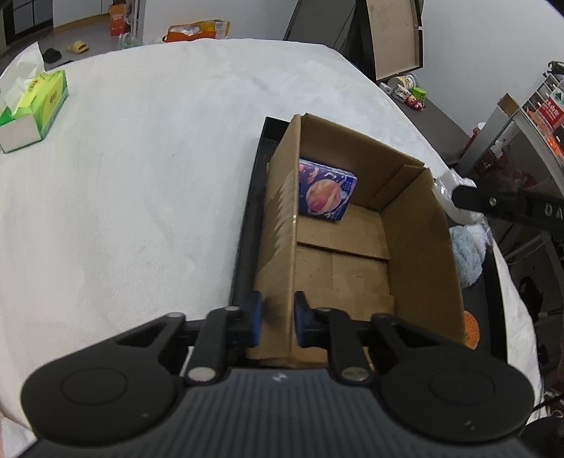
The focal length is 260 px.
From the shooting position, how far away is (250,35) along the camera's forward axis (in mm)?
1273

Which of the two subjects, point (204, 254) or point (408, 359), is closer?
point (408, 359)

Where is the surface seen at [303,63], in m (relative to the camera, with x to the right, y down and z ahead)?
(0.058, -0.397, 0.514)

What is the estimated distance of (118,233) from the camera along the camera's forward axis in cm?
22.4

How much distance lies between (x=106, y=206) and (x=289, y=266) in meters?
0.21

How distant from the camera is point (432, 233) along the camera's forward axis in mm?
225

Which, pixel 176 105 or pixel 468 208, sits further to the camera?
pixel 176 105

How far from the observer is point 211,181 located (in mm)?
283

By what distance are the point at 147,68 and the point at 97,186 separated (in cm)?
29.1

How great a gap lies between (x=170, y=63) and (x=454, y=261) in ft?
1.79

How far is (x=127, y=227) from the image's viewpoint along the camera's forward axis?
0.23m

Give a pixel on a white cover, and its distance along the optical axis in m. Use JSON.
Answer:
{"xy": [140, 158], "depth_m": 0.275}

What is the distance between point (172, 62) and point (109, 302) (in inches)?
17.61

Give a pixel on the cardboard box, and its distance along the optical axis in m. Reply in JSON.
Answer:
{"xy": [416, 225], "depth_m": 0.249}

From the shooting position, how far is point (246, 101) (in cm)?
38.3

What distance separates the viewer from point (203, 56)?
1.421ft

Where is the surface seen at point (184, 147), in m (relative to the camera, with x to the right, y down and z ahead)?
(-0.116, -0.109, 0.300)

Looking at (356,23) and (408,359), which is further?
(356,23)

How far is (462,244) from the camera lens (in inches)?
10.37
